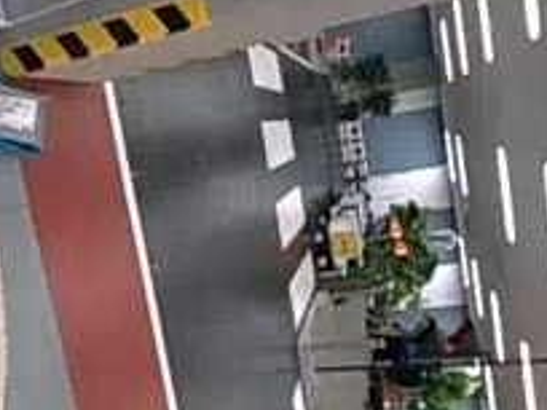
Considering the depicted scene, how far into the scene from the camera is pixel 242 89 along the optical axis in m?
5.980

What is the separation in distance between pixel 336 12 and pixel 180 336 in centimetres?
203.3

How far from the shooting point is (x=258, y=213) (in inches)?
232.00

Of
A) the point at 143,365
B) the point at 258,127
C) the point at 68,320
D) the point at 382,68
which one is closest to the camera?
the point at 68,320

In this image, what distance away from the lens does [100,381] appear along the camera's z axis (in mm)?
2385

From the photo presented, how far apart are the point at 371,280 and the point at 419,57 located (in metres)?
7.572

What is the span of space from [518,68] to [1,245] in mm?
6088

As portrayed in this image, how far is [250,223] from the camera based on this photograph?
549.7cm

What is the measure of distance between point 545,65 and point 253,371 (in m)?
3.772

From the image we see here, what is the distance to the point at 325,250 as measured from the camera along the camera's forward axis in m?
9.157

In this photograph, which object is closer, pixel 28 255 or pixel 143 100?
pixel 28 255

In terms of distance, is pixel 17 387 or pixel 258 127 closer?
pixel 17 387

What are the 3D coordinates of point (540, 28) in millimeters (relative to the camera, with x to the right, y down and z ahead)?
(2342, -1579, 5658)

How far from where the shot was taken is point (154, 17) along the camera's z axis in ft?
6.152

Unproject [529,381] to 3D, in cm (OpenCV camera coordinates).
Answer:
(334.9, 236.4, 824.6)

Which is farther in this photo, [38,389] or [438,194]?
[438,194]

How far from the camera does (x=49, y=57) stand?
1.991 metres

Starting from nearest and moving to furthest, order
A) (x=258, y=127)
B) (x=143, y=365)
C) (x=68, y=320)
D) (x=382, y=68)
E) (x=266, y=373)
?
(x=68, y=320) → (x=143, y=365) → (x=266, y=373) → (x=258, y=127) → (x=382, y=68)

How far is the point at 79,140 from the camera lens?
2.502 metres

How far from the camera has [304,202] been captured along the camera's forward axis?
879.3 centimetres

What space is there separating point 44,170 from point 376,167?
13200 millimetres

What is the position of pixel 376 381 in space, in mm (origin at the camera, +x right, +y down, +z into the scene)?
(2182, 3853, 12994)

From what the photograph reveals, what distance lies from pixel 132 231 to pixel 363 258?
668.4 centimetres
